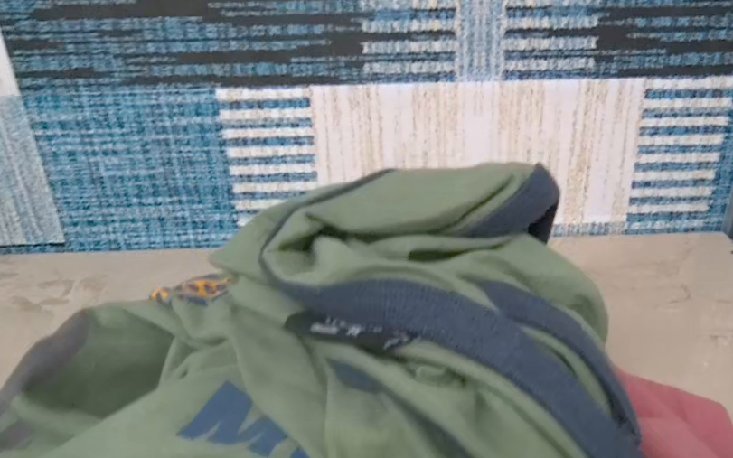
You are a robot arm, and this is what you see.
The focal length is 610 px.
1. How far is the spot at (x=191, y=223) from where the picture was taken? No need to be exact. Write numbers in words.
Fifty-two centimetres.
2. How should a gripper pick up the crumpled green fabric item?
Pinch a raised fold and lift gently
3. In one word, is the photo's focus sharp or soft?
Soft
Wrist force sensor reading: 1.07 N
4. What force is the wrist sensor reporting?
1.07 N
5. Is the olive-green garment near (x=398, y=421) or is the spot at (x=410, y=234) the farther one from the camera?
The spot at (x=410, y=234).
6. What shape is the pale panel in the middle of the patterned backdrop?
The pale panel is roughly rectangular.
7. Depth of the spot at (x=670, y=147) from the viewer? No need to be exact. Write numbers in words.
Forty-eight centimetres.
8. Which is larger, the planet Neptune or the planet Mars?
Neptune is larger
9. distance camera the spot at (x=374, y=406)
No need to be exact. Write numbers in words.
Eighteen centimetres.
